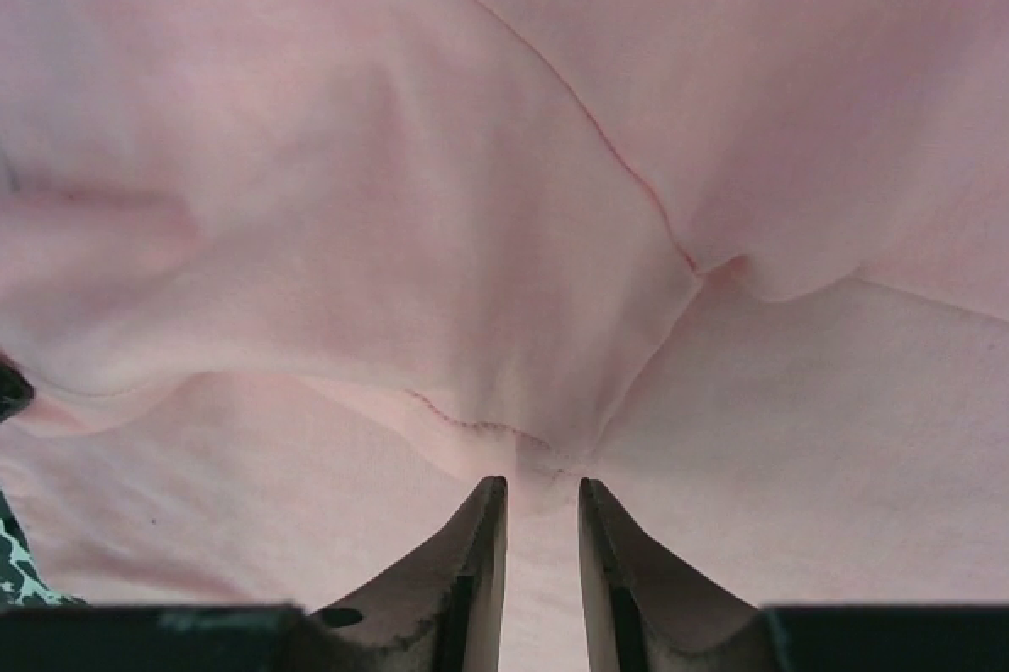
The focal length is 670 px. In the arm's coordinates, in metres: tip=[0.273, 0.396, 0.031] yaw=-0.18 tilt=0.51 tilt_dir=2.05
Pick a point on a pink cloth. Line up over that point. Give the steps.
Pink cloth: at (732, 258)
Where the gripper would land: (560, 463)
Gap right in the image ≈ 0.034 m
Gap up in the image ≈ 0.053 m
Image right, in the arm's axes = (cos(yaw), sin(yaw)) = (cos(-0.18), sin(-0.18)) = (0.984, -0.179)
Image up, in the arm's axes = (-sin(yaw), cos(yaw)) = (0.179, 0.984)
Move = gap right × image right + gap up × image up = 0.034 × (0.984, -0.179) + 0.053 × (0.179, 0.984) = (0.043, 0.046) m
Target = tip + move = (0.273, 0.396) + (0.043, 0.046) = (0.316, 0.442) m
Distance to move = √(0.043² + 0.046²) = 0.063 m
Already lined up (within 0.02 m)? 0.063 ≥ 0.02, so no
